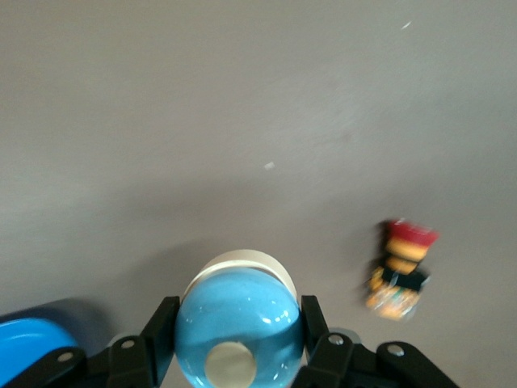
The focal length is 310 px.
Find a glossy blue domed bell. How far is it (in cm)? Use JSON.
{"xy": [237, 326], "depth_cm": 11.9}
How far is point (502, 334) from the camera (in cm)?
29.5
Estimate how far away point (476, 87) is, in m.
0.274
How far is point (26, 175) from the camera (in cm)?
26.0
